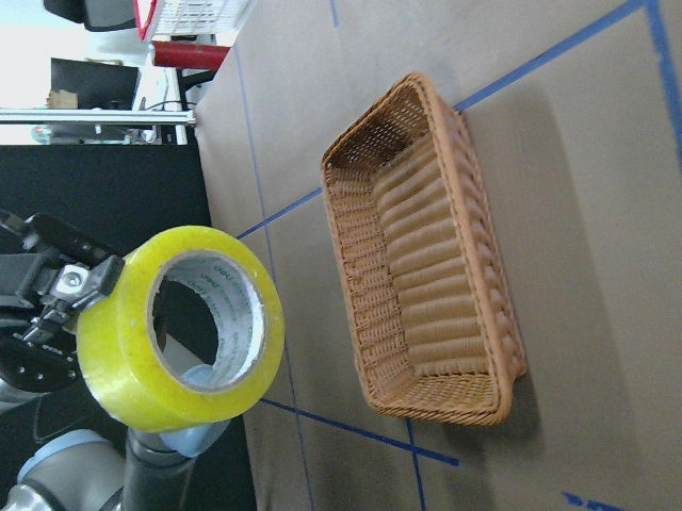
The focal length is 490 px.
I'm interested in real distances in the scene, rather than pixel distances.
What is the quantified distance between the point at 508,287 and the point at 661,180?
0.177m

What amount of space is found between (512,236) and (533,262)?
0.111 ft

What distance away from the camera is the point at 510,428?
523mm

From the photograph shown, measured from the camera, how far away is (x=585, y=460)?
44.9cm

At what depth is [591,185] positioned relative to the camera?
0.411 m

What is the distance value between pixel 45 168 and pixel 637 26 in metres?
1.331

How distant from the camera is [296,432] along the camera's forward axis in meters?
1.059

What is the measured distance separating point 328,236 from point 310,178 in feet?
0.362

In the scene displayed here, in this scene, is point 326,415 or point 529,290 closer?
point 529,290

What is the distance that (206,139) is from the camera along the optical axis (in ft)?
4.497

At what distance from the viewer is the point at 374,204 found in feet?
2.196

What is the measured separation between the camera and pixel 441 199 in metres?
0.553

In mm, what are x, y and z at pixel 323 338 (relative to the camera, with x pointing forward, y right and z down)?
(887, -34, 152)

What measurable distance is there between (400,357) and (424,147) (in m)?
0.270

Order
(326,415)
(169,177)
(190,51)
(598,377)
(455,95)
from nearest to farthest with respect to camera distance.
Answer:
(598,377) < (455,95) < (326,415) < (190,51) < (169,177)

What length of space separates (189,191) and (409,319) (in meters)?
0.997

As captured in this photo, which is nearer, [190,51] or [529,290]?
[529,290]

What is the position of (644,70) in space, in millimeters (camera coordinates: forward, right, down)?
(363, 223, -136)

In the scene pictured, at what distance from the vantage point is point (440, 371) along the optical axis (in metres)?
0.590

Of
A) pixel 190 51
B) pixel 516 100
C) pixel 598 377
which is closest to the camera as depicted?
pixel 598 377

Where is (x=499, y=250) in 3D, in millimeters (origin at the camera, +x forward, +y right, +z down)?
(505, 161, -3)

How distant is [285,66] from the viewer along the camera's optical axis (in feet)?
2.888

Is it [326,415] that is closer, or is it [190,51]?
[326,415]
